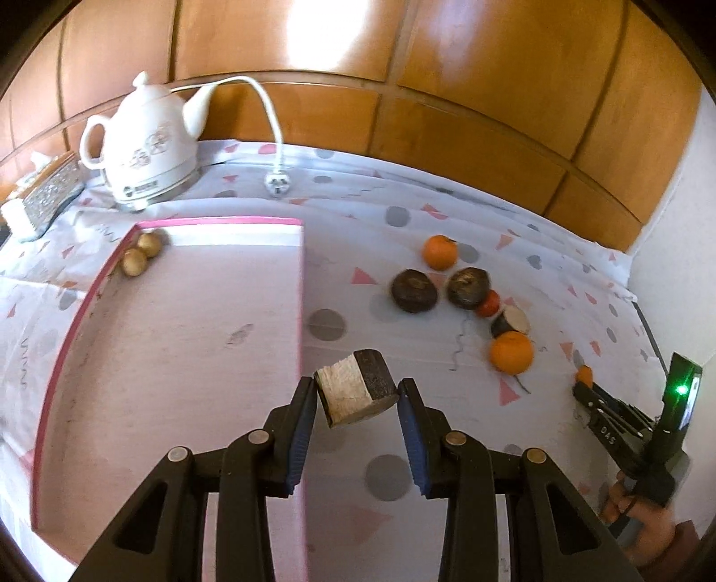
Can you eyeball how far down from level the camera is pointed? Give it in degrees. Approx. 45°.
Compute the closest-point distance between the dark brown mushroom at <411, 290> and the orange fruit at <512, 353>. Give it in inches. Approx. 2.4 inches.
